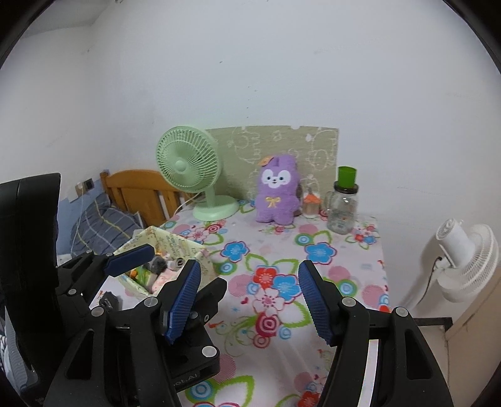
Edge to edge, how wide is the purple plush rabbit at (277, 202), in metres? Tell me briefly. About 0.120 meters, judging by the image.
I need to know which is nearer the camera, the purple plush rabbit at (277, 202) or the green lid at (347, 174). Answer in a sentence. The green lid is nearer.
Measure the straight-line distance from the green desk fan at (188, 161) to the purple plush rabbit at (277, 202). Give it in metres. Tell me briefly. Roughly 0.283 meters.
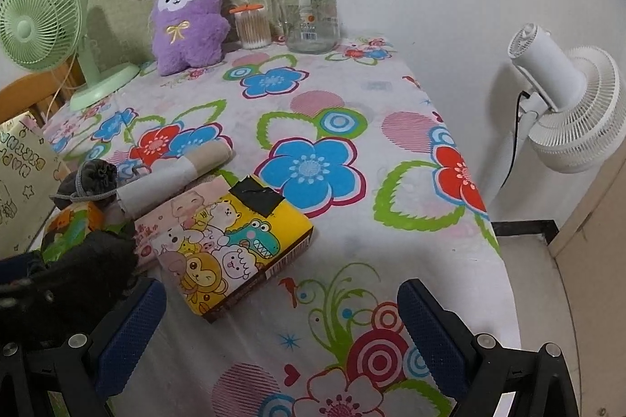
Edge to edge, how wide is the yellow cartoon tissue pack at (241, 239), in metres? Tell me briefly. About 0.071 meters, judging by the image.
